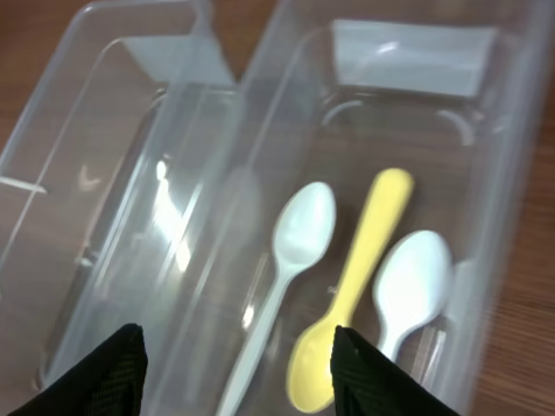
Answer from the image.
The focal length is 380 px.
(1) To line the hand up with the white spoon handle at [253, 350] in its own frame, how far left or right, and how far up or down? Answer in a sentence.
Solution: Aligning the claw with the white spoon handle at [253, 350] in the tool frame takes 1.0cm right and 12.4cm down.
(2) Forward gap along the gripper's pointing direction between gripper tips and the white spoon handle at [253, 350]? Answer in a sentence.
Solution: The remaining forward travel before the fingers are even with the white spoon handle at [253, 350] is 11.9cm.
